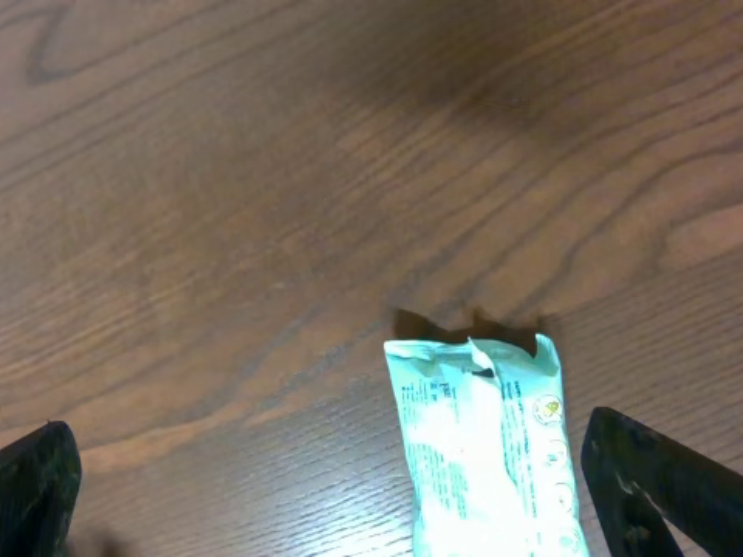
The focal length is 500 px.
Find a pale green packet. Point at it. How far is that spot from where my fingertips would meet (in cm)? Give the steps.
Where the fingertips would meet: pixel (317, 460), depth ≈ 9.5 cm
Pale green packet: pixel (480, 393), depth ≈ 22.0 cm
Forward = object depth - fingertip depth = 22.0 - 9.5 = 12.5 cm
Right of the fingertips ≈ 7.1 cm
Down from the fingertips ≈ 1.7 cm
Total distance = √(forward² + right² + down²) = √(12.5² + 7.1² + 1.7²) = 14.5 cm
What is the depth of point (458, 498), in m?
0.223
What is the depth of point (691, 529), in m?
0.064
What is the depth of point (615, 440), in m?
0.082
